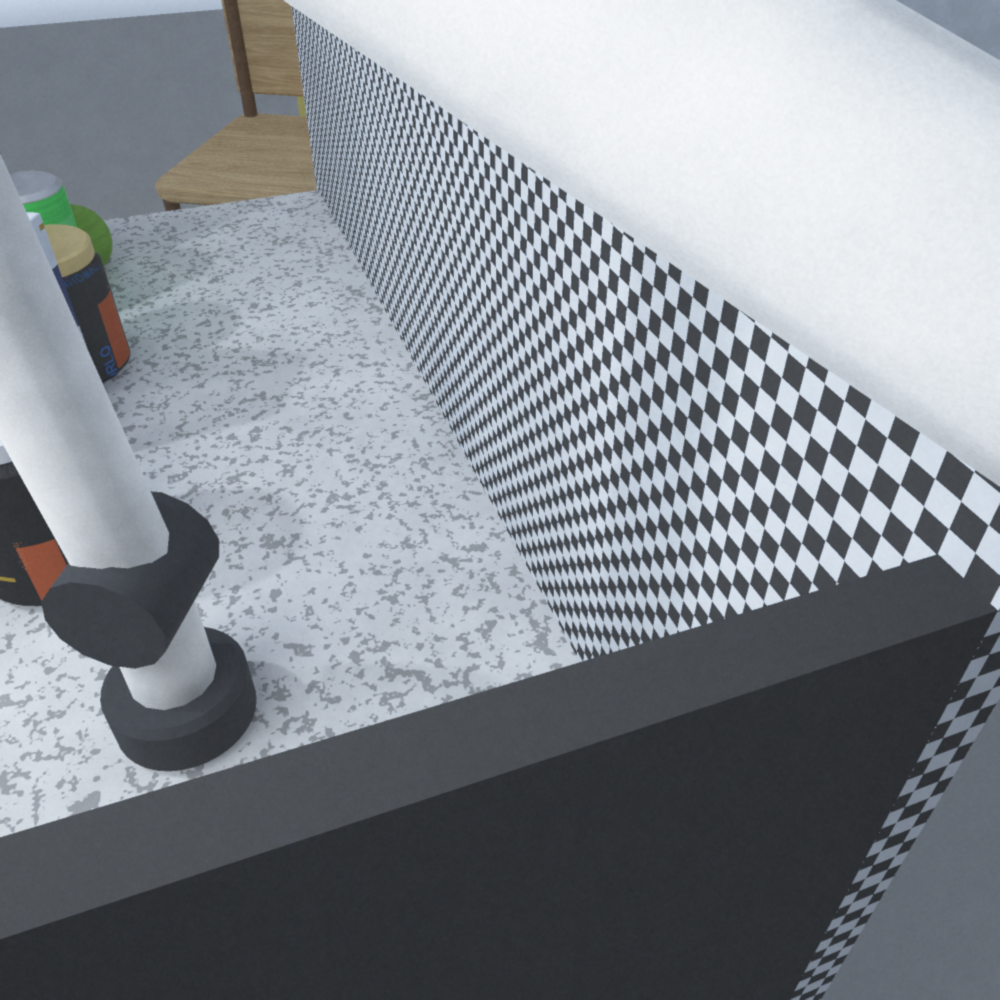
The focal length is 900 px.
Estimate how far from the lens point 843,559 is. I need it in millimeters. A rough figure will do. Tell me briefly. I'd say 259 mm.
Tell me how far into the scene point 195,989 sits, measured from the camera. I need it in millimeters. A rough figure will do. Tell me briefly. Maybe 186 mm.
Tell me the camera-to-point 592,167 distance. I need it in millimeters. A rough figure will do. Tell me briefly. About 126 mm from the camera.
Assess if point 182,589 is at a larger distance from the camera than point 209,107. No
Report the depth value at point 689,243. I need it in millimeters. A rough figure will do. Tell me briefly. Somewhere near 124 mm.
